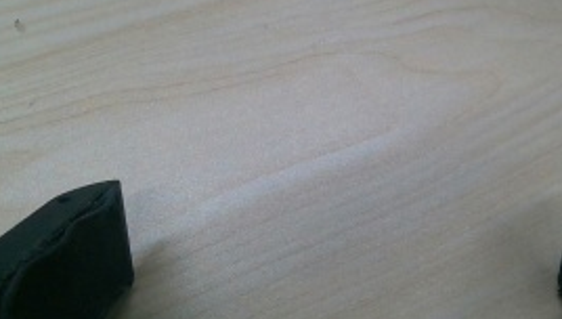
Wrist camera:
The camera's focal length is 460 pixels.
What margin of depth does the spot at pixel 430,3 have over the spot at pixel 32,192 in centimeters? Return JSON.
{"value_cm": 2.3}
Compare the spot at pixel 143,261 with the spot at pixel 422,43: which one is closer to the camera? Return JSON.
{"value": "spot at pixel 143,261"}
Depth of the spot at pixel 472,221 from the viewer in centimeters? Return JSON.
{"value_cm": 10.0}
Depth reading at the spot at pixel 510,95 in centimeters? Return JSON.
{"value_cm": 11.5}
